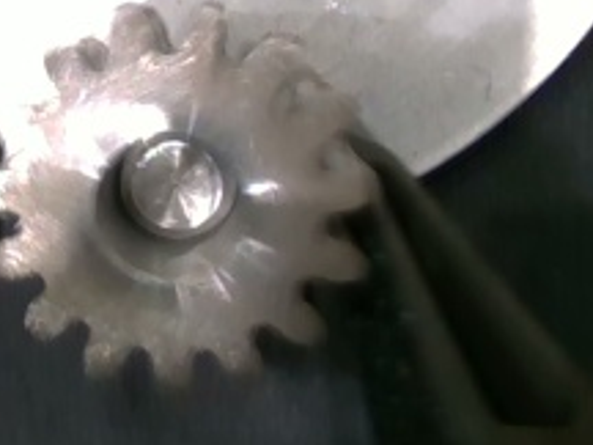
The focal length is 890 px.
Q: Which one's nearer, the spot at [91, 42] or the spot at [544, 273]? Format: JSON
A: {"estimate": "spot at [91, 42]"}
Q: Give me the depth of the larger gear near [171, 210]. In metres, please. Format: JSON
A: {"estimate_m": 0.103}
Q: From where the camera stands, is the spot at [586, 113] or the spot at [199, 276] closer? Format: JSON
A: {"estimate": "spot at [199, 276]"}
Q: Say how far the spot at [130, 237] is from the larger gear near [171, 210]. In metres, please. Format: JSON
A: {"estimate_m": 0.006}
